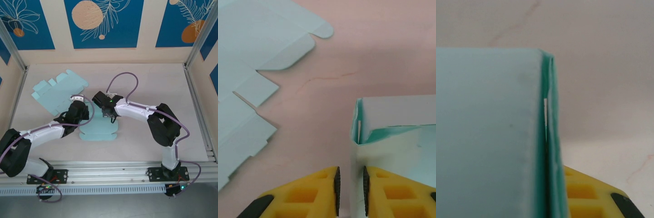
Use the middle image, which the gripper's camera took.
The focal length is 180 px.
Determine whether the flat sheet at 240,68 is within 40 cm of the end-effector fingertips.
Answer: Yes
